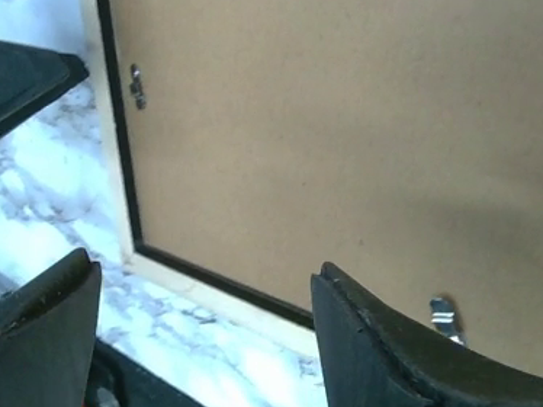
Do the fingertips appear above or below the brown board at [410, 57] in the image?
below

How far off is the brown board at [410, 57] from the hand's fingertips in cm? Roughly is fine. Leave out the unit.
10

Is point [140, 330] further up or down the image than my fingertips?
down

